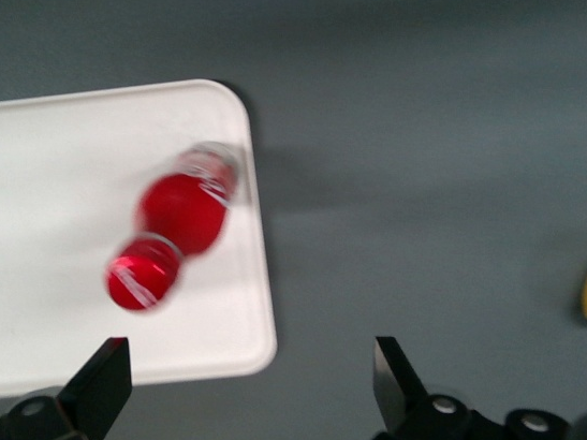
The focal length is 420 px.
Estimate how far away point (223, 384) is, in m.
0.402
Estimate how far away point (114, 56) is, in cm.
30.8
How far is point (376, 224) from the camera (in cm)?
35.5
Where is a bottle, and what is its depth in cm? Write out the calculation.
Location: (180, 210)
Edges: (142, 198), (201, 252)
Size in pixels = sqrt((201 - 142)^2 + (252 - 198)^2) = 80 px
Actual size ≈ 4.3 cm
Distance = focal length * actual size / size in pixels = 420 * 4.3 / 80 = 22.6 cm
